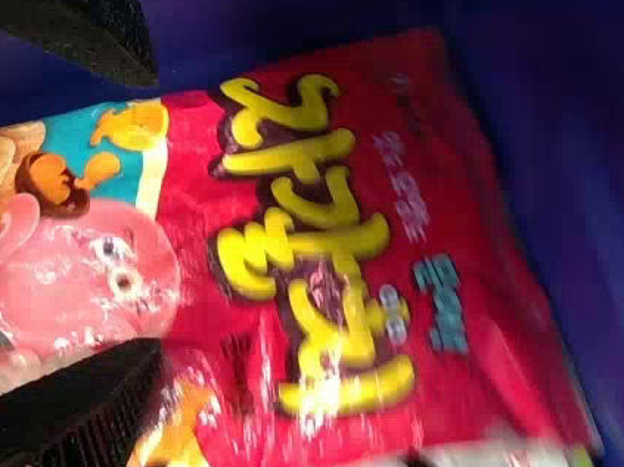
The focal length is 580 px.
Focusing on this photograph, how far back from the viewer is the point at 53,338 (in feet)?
0.607

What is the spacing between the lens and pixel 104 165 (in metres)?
0.199

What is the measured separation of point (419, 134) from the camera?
20.4cm

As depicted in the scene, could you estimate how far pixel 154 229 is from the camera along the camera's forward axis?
0.188 metres

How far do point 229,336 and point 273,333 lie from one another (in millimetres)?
14

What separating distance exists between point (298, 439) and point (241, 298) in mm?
46

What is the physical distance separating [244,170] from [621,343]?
0.426 feet

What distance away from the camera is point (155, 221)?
0.189 m

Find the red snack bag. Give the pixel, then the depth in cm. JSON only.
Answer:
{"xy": [447, 360], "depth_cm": 17.6}

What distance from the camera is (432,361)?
0.574 ft

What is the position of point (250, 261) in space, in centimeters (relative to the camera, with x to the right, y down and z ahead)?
(-1.9, 0.9, 18.3)

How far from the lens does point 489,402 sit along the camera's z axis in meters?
0.175

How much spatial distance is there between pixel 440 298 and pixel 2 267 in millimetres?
136

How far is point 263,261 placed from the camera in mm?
183

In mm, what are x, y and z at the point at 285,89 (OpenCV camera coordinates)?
(-9, -52, 208)
